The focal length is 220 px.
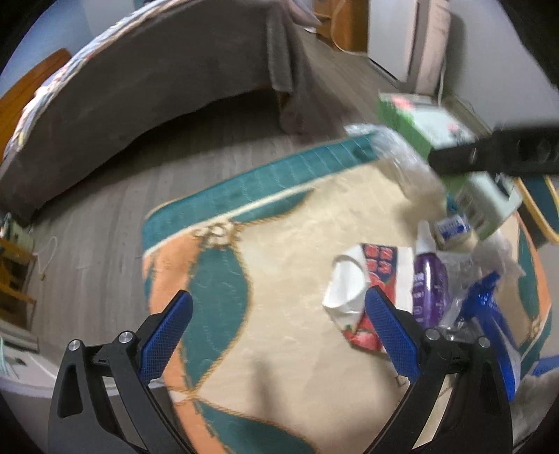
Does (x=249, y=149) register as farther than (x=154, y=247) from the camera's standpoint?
Yes

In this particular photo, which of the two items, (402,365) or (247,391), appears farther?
(247,391)

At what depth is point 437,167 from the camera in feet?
0.333

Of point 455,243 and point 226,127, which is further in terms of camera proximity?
point 226,127

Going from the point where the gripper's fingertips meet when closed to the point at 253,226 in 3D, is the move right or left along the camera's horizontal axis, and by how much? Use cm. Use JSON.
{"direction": "left", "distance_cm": 2.6}

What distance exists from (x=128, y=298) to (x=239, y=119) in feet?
2.218

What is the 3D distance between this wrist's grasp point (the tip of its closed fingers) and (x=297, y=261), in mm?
70

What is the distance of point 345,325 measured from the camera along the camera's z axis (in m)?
0.155

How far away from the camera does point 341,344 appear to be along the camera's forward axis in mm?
161

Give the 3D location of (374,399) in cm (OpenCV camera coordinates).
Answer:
(8.2, 14.8, 13.1)

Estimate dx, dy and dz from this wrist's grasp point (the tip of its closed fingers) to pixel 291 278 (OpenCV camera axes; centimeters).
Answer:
(1.1, 0.9, 6.2)

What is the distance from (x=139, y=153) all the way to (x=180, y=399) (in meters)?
0.868

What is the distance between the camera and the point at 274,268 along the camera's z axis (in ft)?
0.649

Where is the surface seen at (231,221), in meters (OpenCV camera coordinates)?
(-0.050, -0.010, 0.217)

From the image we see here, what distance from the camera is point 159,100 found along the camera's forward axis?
18.89 inches

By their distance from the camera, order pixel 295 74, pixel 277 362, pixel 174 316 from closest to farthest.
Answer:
pixel 174 316
pixel 277 362
pixel 295 74

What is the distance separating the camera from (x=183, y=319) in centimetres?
9.4

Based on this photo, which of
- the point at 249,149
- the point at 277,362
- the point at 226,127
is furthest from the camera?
the point at 226,127

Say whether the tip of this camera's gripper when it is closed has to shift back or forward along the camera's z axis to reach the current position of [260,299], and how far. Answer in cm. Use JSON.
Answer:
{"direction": "forward", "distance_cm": 5.6}

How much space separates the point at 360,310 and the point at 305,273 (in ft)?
0.207

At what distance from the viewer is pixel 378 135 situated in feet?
0.666

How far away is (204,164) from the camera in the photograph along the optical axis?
0.601 metres

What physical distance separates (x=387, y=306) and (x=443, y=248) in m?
0.157

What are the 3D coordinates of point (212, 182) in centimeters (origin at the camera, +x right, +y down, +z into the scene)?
(-18.6, -13.4, 56.4)

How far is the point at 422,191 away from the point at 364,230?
89 millimetres

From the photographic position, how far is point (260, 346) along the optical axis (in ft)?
0.548

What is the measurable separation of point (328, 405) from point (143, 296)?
484mm
